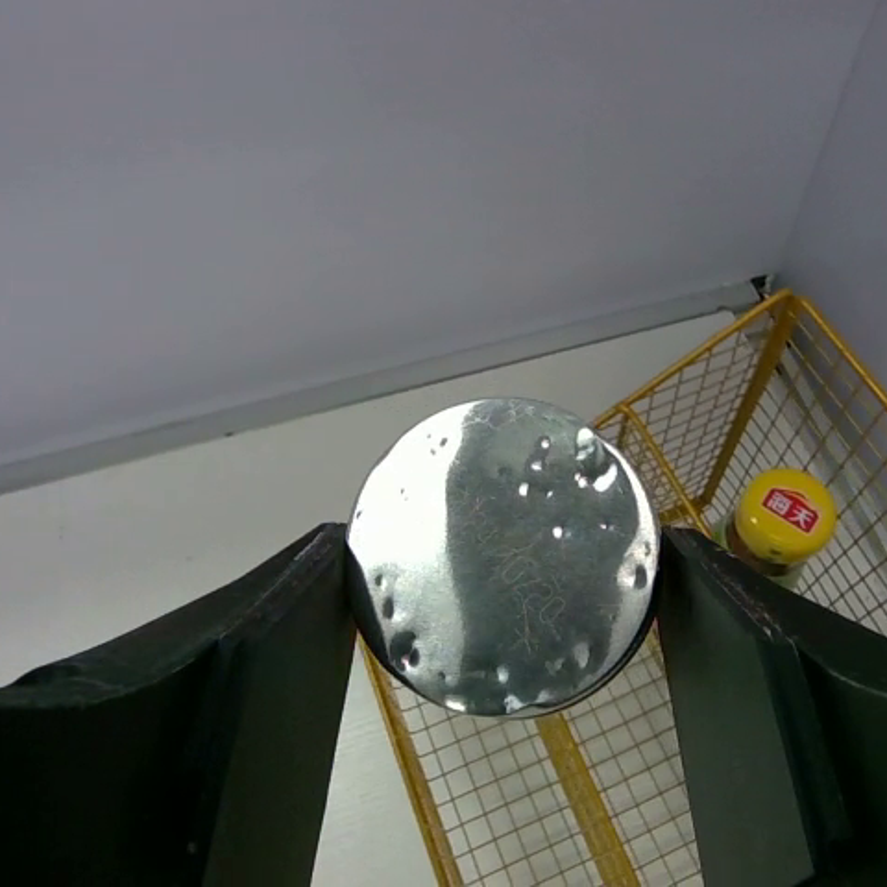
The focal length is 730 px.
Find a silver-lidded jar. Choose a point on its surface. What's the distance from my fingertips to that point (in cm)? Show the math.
Where the fingertips would meet: at (505, 542), depth ≈ 14.9 cm
Silver-lidded jar: at (505, 531), depth ≈ 12.9 cm
Forward = object depth − fingertip depth = 12.9 − 14.9 = -2.0 cm
Right of the fingertips ≈ 0.0 cm
Down from the fingertips ≈ -0.5 cm
Distance = √(forward² + right² + down²) = √((-2.0)² + 0.0² + (-0.5)²) = 2.1 cm
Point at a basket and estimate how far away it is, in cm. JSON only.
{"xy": [558, 799], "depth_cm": 41.3}
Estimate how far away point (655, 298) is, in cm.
60.8
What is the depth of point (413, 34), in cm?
37.2
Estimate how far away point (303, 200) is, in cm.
43.9
